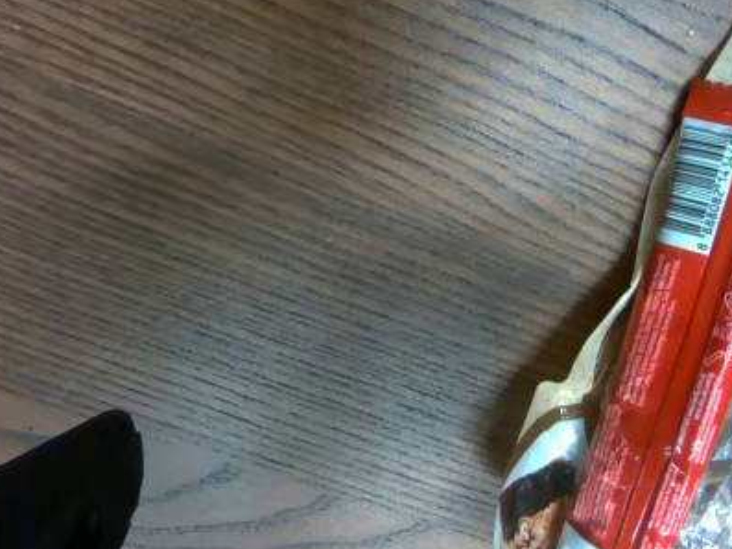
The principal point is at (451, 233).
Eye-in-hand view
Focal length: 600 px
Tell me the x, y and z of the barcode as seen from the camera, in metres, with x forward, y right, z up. 0.150, 0.065, 0.023
